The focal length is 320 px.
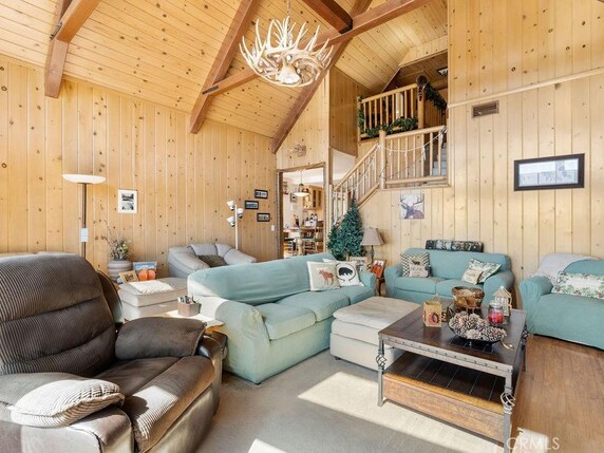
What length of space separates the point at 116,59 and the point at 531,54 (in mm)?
5776

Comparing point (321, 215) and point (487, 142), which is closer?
point (487, 142)

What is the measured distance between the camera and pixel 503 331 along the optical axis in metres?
1.93

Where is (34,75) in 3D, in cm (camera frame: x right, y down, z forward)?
(-340, -192, 421)

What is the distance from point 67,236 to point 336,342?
3953 millimetres

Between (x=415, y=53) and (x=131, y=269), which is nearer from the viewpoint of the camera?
(x=131, y=269)

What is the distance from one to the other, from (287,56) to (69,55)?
3253 millimetres

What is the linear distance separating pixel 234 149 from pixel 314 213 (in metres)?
6.22

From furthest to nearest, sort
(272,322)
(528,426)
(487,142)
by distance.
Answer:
(487,142) → (272,322) → (528,426)

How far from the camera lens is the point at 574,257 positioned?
12.5 ft

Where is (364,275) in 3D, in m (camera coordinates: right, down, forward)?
(0.76, 0.58, 3.84)

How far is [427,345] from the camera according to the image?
6.50ft

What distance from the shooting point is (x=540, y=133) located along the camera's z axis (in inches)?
170

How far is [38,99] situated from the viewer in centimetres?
426

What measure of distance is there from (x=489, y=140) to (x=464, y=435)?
427 cm

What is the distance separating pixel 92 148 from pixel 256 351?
407 centimetres

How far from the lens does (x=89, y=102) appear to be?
4.69 m

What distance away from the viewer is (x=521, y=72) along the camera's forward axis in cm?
447

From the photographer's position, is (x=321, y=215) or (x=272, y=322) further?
(x=321, y=215)

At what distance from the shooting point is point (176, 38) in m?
4.69

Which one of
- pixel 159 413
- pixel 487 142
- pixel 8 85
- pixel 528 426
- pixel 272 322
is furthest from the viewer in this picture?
pixel 487 142

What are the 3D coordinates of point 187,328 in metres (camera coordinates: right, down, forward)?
(-0.68, 0.61, 1.95)

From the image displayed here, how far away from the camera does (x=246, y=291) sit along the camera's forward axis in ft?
10.0
